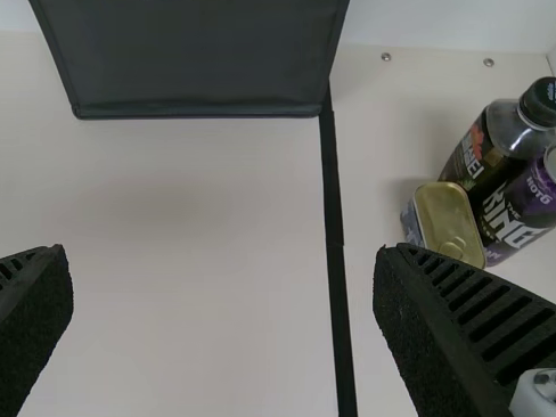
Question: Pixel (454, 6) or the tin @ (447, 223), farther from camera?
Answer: pixel (454, 6)

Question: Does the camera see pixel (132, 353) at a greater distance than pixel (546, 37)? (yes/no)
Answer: no

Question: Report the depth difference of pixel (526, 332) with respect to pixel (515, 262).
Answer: -15.9 in

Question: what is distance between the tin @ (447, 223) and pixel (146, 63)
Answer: 13.3 in

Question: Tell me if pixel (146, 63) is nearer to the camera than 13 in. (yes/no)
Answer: no

